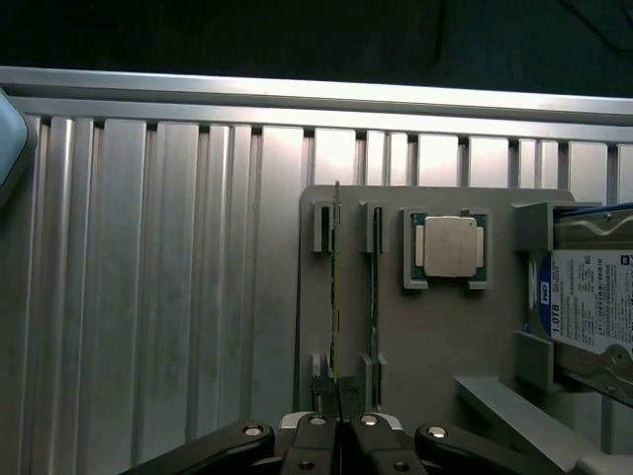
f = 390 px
The surface at [60, 196] is how far from the camera (mm)? 290 mm.
Would the surface at [25, 32] be more than 600 mm from the camera in this shot? Yes.
Compute the norm of the vector from the surface at [33, 233] to the surface at [25, 32]. I need it in mm. 1213 mm.
200 mm — is the surface at [263, 213] closer than that to the camera? No.
Next, the distance between the surface at [60, 196] and the surface at [263, 213]. I need it in mm. 153 mm.
distance from camera to the surface at [260, 437] (mm)? 96 mm.
